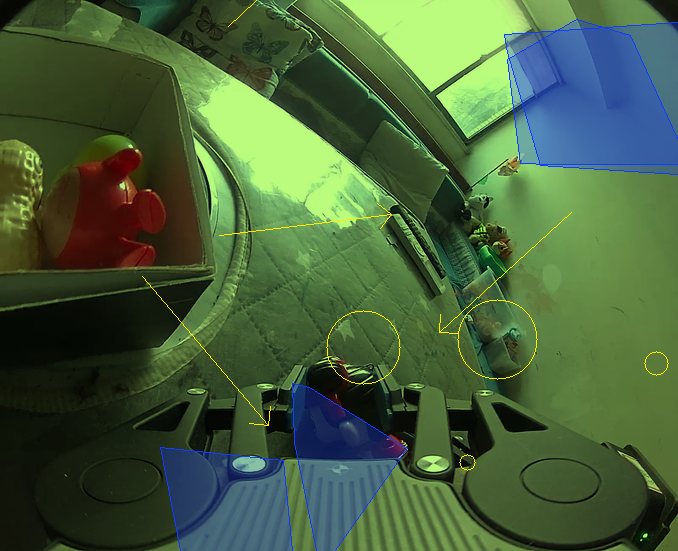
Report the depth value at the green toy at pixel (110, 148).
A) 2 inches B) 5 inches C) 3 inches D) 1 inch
B)

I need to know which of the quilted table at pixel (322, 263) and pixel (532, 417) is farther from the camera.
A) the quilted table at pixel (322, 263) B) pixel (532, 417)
A)

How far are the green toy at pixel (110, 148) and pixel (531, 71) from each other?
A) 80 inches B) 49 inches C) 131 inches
C)

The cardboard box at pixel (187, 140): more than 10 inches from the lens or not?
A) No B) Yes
A)

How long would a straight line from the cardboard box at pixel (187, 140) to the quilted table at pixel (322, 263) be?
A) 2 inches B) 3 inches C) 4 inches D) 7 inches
D)

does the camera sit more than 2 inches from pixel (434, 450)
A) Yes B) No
A)

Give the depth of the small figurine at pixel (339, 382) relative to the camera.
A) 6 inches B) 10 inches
A)

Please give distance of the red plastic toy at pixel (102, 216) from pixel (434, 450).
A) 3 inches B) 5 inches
B)

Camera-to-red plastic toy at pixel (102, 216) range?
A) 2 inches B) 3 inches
B)

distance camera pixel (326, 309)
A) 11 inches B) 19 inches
A)

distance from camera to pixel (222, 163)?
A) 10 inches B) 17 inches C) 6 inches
A)

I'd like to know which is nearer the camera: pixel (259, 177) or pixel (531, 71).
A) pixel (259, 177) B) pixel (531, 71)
A)

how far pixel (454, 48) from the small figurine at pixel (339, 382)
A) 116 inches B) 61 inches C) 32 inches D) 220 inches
A)

